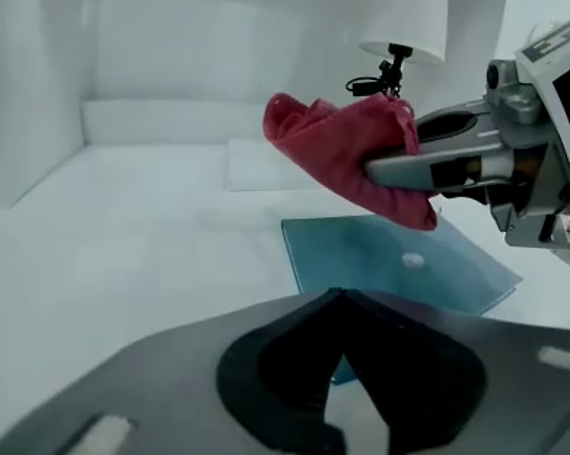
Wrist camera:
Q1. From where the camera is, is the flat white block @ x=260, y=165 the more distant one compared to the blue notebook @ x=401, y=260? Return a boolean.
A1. True

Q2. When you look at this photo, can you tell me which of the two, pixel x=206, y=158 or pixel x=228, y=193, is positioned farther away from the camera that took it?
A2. pixel x=206, y=158

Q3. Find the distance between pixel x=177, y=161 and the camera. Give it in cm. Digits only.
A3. 32.0

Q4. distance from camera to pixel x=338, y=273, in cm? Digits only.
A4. 16.6

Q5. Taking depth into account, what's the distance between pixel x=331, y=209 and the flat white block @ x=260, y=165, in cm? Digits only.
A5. 12.9

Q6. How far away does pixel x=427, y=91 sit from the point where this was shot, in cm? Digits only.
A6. 34.7

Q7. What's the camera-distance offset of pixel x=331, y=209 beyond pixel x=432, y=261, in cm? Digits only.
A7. 7.9

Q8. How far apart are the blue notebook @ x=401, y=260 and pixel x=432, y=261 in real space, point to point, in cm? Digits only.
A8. 3.3

